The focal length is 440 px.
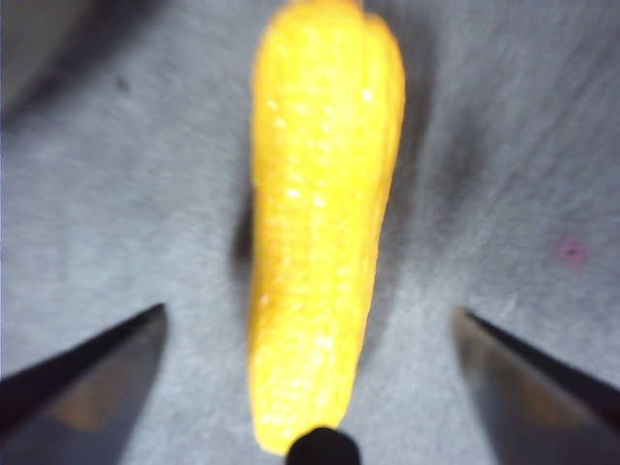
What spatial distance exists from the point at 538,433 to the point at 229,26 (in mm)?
143

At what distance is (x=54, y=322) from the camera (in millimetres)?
168

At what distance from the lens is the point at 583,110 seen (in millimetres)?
138

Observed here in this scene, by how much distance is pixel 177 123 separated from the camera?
15.0 centimetres

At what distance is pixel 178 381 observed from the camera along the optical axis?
167 mm

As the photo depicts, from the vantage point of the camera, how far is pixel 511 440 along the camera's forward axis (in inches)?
4.07

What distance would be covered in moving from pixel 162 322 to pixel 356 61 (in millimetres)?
86

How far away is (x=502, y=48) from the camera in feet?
0.450

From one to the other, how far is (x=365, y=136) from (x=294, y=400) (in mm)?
78

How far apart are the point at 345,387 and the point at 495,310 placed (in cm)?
5.9

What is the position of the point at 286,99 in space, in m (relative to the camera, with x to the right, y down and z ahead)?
(-0.008, -0.034, 0.111)

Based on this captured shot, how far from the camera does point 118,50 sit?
14.8 centimetres

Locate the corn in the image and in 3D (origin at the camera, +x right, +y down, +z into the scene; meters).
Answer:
[325,214], at (0.002, -0.004, 0.115)

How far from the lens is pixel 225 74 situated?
14.6 cm

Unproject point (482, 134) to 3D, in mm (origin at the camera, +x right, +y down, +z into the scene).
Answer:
(53, -31, 142)

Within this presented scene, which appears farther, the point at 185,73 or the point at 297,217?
the point at 185,73

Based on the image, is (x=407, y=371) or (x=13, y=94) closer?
(x=13, y=94)
